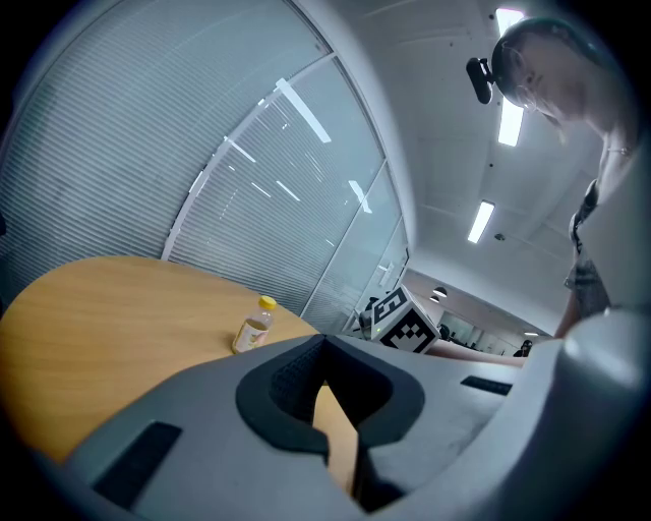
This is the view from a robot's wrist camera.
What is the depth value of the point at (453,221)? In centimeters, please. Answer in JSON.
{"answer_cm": 279.8}
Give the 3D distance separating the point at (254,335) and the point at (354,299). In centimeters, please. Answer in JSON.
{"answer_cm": 188.0}
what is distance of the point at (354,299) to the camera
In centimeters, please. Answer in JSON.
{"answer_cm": 208.6}
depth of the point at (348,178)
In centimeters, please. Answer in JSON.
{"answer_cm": 117.2}
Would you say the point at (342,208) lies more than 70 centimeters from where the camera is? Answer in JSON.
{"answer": true}
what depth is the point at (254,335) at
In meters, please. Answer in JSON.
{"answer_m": 0.336}
